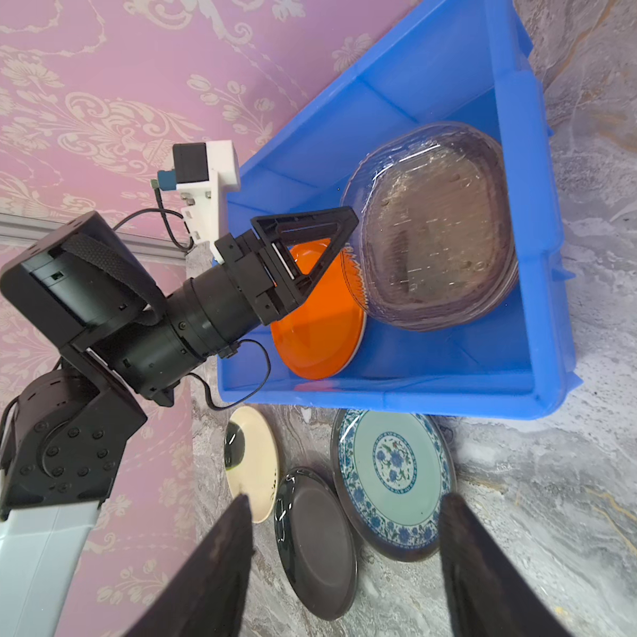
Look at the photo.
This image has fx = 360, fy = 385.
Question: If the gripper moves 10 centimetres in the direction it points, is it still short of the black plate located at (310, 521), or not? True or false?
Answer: true

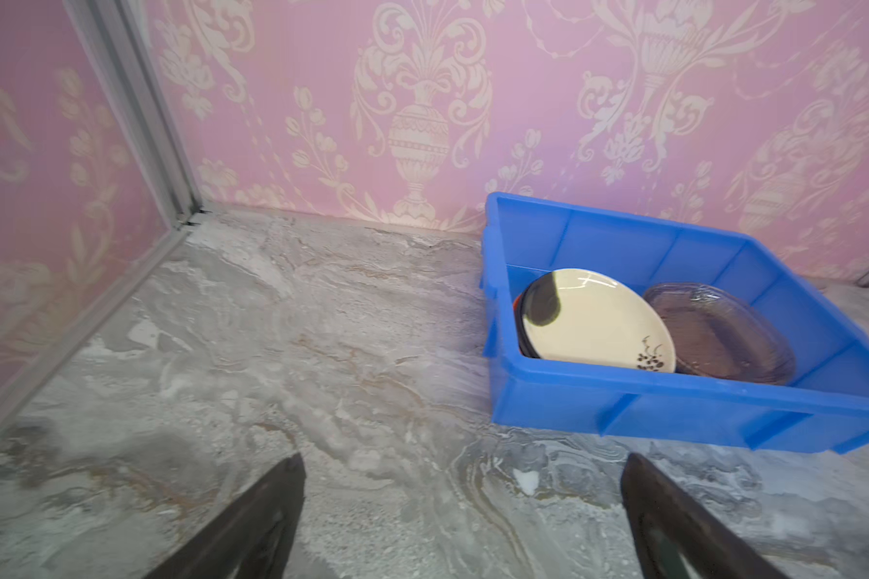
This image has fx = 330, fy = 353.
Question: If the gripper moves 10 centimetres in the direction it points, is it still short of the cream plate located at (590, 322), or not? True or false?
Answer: true

